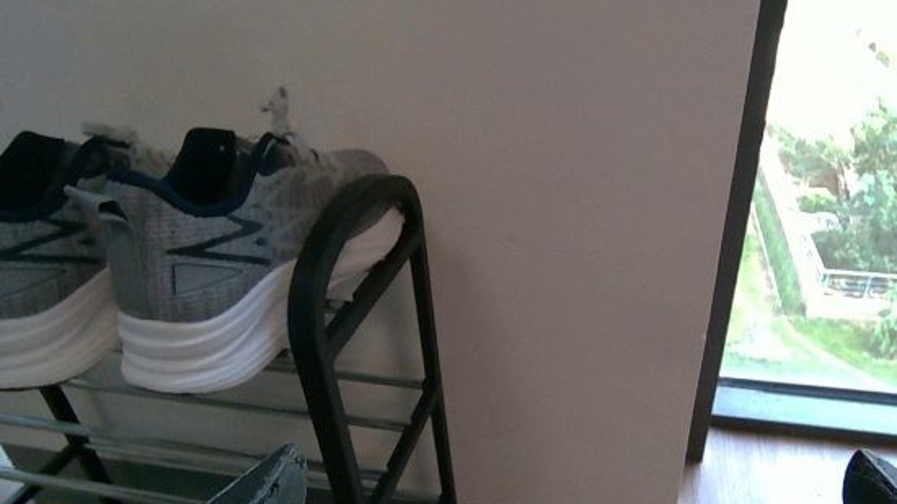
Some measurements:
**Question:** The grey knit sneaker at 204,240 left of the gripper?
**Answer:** yes

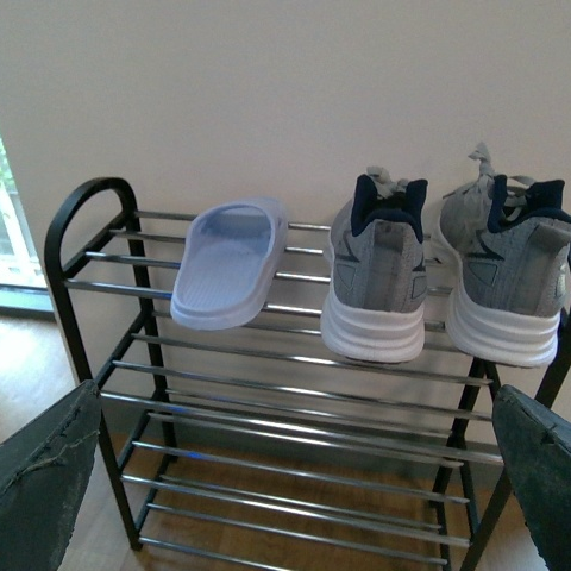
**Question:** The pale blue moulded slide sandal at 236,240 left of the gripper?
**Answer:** yes

